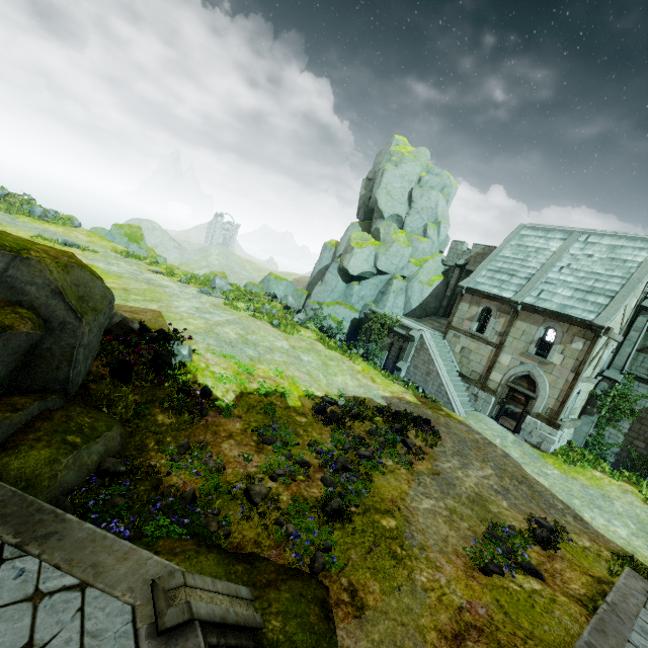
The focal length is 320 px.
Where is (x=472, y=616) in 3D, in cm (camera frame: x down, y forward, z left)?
(633, 702, -321)

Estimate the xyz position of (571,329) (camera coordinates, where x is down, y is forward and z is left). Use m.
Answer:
(0.31, 18.03, -13.78)

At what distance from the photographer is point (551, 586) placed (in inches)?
328

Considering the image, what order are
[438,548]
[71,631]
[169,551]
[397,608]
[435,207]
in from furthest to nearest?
[435,207] > [438,548] > [397,608] > [169,551] > [71,631]

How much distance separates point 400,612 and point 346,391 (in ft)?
37.8

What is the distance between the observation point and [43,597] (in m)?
4.22

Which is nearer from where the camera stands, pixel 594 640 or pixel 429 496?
pixel 594 640

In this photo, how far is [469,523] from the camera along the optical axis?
1017cm

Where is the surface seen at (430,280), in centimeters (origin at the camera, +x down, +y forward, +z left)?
(-383, 2884, -951)

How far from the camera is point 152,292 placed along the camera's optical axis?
64.0ft

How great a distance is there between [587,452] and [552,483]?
6.15 metres

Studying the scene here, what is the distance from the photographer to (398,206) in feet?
101

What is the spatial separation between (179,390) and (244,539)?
5.16 meters

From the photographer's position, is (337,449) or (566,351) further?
(566,351)

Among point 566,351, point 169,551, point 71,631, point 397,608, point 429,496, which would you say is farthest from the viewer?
point 566,351

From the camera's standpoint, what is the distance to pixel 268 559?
22.4 feet

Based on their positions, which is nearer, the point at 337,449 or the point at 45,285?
the point at 45,285

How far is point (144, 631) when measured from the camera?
4195mm

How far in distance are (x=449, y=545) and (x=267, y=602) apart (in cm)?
558

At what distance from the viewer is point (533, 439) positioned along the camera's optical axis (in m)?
18.4

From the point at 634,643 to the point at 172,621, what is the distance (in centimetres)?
874

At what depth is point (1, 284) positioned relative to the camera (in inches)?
285

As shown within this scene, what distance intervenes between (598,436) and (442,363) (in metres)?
9.86
